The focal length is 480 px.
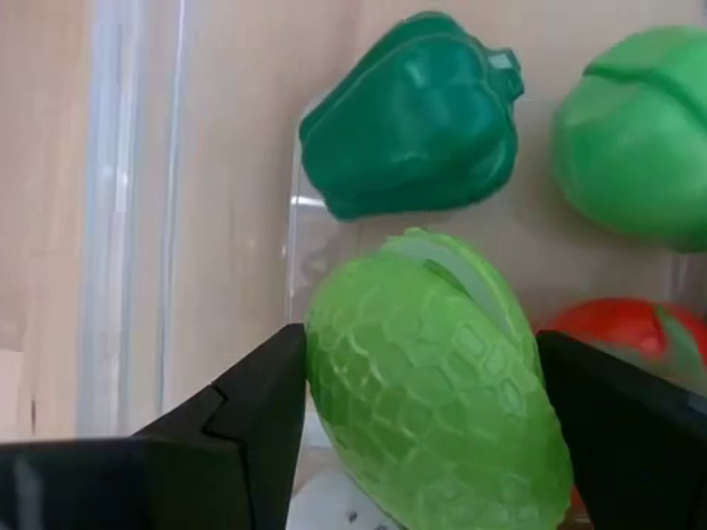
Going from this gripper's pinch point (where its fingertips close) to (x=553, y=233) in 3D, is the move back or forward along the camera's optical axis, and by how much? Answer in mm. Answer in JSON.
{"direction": "forward", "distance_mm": 43}

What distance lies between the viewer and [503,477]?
79mm

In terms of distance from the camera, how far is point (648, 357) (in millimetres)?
106

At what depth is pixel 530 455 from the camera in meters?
0.08

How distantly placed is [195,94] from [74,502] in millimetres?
142

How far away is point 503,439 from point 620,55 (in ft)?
0.32

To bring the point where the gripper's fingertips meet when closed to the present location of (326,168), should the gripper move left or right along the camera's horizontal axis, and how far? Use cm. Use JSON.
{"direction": "left", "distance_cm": 2.2}

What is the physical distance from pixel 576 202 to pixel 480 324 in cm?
6.6

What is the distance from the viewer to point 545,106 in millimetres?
151

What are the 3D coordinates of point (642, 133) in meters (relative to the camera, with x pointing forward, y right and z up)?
(0.109, 0.068, 0.031)

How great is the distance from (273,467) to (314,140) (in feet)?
0.25

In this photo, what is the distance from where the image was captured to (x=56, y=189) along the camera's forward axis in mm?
157

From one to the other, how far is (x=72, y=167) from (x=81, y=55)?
3.6cm

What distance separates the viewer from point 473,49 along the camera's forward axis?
108 millimetres

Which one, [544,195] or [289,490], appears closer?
[289,490]

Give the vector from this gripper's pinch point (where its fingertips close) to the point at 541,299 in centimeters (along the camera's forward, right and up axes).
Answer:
(4.3, 4.5, 0.8)

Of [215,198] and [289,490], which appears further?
[215,198]

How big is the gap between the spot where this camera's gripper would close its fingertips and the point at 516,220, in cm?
6.6

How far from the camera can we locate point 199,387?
0.509 feet

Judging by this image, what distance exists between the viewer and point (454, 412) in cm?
8.1

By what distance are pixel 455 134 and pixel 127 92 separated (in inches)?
4.33

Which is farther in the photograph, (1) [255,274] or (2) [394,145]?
(1) [255,274]

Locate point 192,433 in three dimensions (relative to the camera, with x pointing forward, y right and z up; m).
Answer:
(0.061, -0.020, -0.021)

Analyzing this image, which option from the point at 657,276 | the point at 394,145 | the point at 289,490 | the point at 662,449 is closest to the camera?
the point at 662,449

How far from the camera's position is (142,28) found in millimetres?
156

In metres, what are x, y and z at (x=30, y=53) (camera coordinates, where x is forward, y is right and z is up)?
(0.157, -0.103, 0.068)

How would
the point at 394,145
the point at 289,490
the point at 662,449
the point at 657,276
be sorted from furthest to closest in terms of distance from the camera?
1. the point at 657,276
2. the point at 394,145
3. the point at 289,490
4. the point at 662,449
